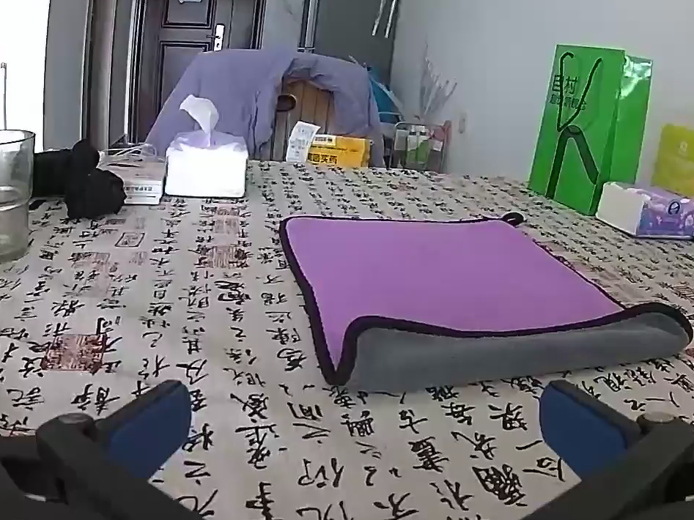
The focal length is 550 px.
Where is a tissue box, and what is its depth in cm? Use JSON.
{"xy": [207, 162], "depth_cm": 65.1}
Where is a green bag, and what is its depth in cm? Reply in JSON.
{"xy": [590, 130], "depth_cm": 82.9}
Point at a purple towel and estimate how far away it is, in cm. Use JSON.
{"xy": [443, 276], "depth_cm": 50.1}
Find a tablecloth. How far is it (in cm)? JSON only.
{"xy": [150, 349], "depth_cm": 32.5}
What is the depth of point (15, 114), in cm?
246.6
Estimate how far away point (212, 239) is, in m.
0.533
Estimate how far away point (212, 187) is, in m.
0.662
